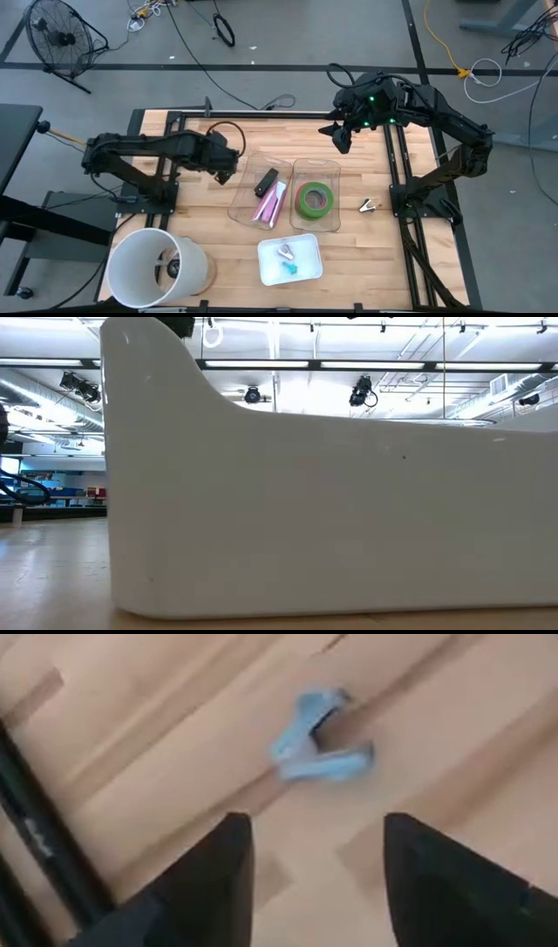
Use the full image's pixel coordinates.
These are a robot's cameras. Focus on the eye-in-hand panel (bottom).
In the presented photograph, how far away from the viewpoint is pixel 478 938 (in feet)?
0.23

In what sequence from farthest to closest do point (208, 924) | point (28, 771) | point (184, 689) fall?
point (28, 771), point (184, 689), point (208, 924)

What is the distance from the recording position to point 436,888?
0.08 metres

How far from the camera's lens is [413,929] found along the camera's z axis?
9.3 cm

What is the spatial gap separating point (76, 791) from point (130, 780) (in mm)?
41

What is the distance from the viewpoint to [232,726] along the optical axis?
346mm

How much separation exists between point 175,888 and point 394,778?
25.8cm

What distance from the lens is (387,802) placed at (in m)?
0.32

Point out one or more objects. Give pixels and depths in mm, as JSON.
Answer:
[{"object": "little blue staple remover", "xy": [296, 749], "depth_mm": 322}]

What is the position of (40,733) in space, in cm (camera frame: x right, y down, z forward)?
(-15.7, -3.8, 38.3)

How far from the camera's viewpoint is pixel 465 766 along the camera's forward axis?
31.1 cm

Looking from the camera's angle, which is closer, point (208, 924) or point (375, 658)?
point (208, 924)

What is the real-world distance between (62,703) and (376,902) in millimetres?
231

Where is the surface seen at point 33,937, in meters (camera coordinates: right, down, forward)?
(-0.157, 0.093, 0.381)

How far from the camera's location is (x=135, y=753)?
0.36m

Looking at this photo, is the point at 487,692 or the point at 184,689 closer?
the point at 487,692

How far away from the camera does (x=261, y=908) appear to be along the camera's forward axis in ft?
1.15

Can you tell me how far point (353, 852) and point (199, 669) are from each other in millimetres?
140
